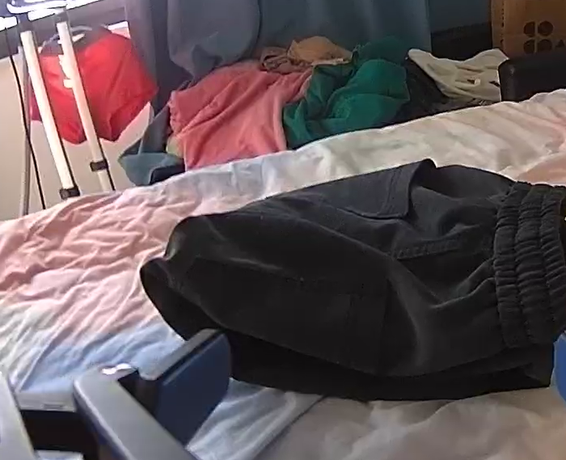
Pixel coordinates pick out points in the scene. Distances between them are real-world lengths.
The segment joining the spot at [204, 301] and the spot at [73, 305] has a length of 28.1 cm.
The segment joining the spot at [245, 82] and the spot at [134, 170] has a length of 40.6 cm.
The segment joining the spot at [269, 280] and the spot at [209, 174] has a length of 46.6 cm.
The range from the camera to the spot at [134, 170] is 171.8 cm.
